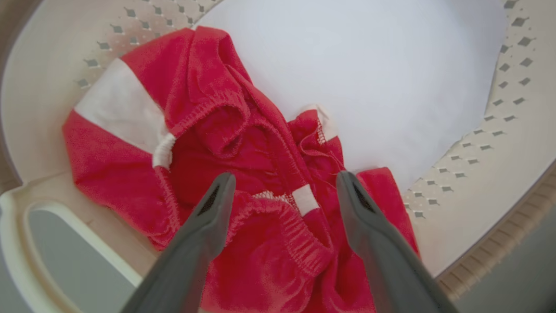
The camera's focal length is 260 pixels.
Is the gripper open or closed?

Open

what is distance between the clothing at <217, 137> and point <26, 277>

10.5 cm

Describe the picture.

Two dark gripper fingers hover over crumpled red fabric with white bands in a cream plastic basket with small holes in its sides.

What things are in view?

Red and white fabric, cream basket, gripper fingers

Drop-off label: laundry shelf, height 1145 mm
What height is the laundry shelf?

The laundry shelf height is 1145 mm.

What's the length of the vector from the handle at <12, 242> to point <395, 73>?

24.2 cm

